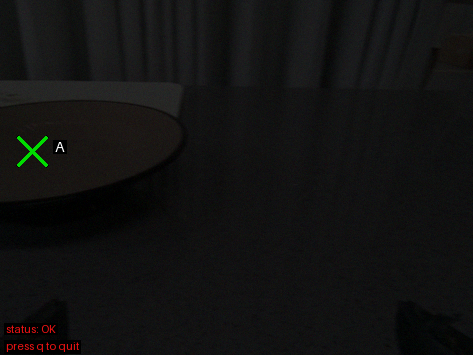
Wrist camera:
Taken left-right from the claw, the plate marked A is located 16 centimetres left.
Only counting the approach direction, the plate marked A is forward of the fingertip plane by 29 centimetres.
